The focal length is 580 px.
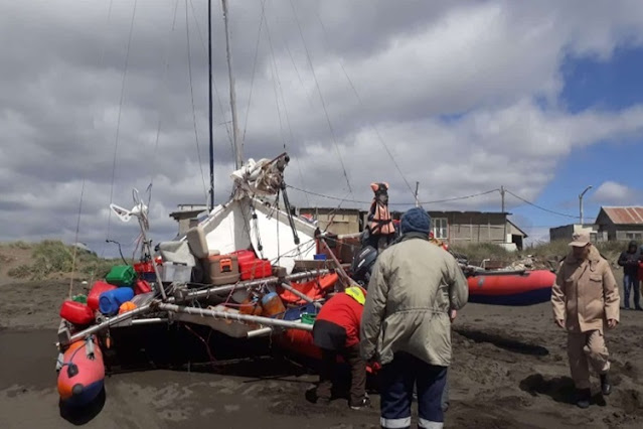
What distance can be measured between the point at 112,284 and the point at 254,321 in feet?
11.2

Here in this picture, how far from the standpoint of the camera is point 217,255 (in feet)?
27.0

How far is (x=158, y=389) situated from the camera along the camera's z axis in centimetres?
710

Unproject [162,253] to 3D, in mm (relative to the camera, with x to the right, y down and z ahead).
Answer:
(-2238, 545, 8102)

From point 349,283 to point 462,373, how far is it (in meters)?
2.06

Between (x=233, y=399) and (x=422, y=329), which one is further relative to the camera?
(x=233, y=399)

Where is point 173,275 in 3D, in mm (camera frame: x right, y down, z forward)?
(-2020, 831, 7859)

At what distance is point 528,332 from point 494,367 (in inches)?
116

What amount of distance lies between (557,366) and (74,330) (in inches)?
261

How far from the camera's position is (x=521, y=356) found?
8242mm

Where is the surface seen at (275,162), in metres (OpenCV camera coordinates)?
(-0.75, -0.84, 9.30)

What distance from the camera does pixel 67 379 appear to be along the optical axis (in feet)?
20.3

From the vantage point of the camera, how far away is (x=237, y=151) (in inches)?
444

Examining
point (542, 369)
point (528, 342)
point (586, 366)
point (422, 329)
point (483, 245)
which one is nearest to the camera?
point (422, 329)

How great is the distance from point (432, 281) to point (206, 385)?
14.0 ft

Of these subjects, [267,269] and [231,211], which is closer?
[267,269]

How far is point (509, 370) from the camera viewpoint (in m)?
7.44

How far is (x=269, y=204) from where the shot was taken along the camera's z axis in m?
10.4

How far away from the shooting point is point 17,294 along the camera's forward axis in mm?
18047

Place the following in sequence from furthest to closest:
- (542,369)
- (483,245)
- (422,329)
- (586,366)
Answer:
(483,245) > (542,369) > (586,366) > (422,329)

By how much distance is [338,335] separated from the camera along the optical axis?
236 inches

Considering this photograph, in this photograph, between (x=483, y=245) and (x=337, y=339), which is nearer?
(x=337, y=339)

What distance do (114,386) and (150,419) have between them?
1.35 metres
